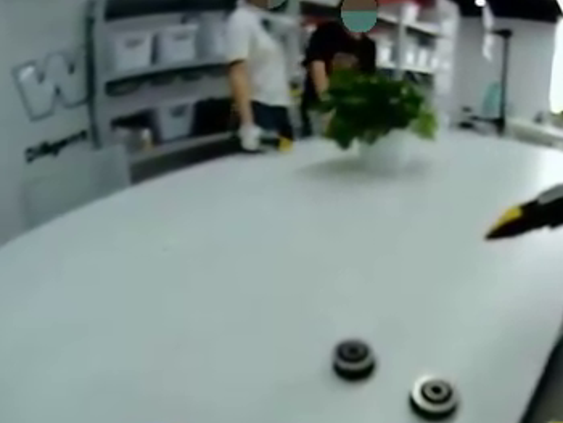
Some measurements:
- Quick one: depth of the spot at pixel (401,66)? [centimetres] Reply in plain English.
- Depth: 327.2 centimetres.
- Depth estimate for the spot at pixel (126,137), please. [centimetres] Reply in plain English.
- 210.7 centimetres or so.
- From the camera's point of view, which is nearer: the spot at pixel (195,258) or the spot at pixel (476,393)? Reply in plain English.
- the spot at pixel (476,393)
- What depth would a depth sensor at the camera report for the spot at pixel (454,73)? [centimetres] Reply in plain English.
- Roughly 420.4 centimetres.
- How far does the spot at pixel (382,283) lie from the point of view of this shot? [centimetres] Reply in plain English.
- 43.3 centimetres, roughly.
